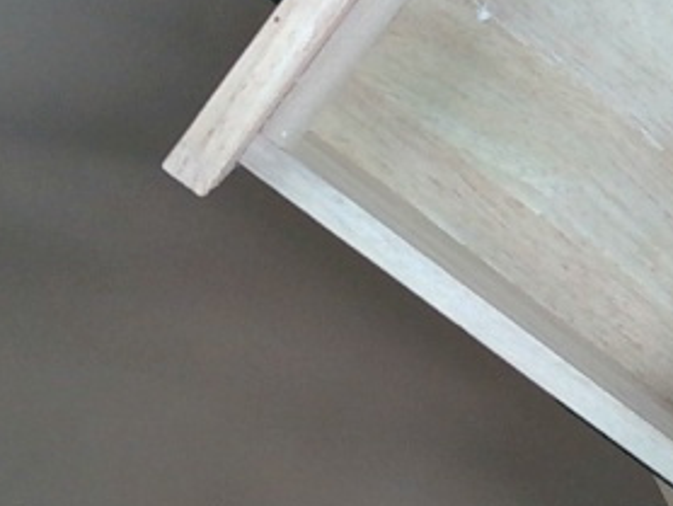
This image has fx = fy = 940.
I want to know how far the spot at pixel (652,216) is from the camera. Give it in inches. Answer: Depth: 15.5 inches.
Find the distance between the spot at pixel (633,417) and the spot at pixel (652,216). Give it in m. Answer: Somewhere around 0.090 meters.
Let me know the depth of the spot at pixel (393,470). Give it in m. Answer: 0.663 meters from the camera.
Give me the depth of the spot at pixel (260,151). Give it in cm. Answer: That's 32.1 centimeters.
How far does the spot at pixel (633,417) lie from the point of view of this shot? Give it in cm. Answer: It's about 35.6 centimeters away.
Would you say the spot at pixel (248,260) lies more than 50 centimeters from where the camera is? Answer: yep
